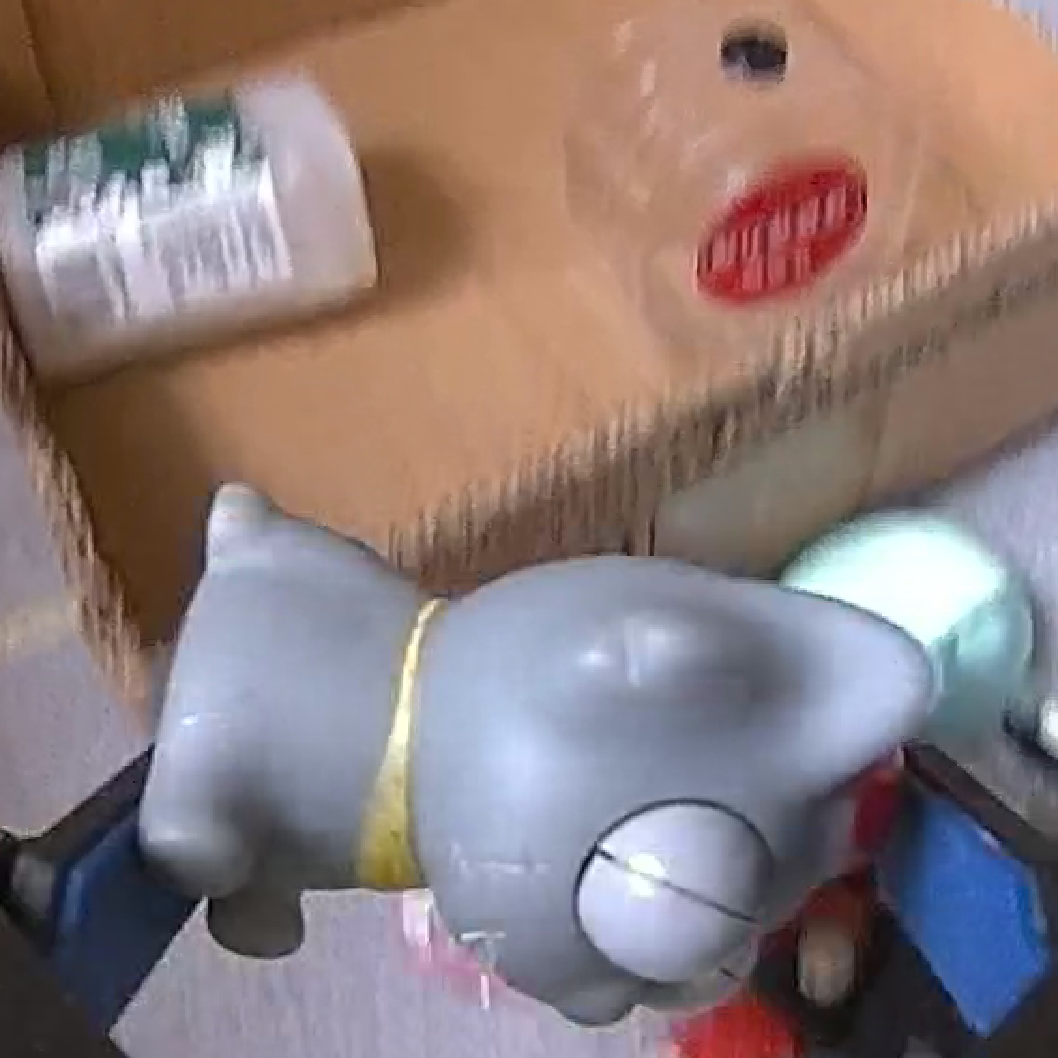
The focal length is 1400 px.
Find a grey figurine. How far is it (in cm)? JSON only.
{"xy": [615, 753], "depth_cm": 10.7}
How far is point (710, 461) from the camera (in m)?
0.245
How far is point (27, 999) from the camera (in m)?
0.074
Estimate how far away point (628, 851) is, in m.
0.106
